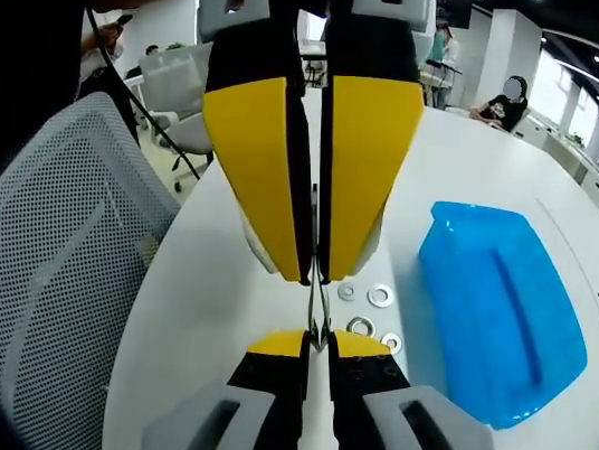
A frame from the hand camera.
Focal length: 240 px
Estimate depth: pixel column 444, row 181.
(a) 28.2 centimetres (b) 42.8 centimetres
a
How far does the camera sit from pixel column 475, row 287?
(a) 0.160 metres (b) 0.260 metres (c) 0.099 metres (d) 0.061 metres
a
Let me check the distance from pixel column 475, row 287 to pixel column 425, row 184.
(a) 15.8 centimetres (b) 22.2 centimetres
a
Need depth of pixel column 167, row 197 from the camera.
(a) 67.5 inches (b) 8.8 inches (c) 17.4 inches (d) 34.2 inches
b
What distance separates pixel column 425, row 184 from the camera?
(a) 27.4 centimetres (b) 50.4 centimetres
a
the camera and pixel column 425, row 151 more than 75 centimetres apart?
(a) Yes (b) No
b
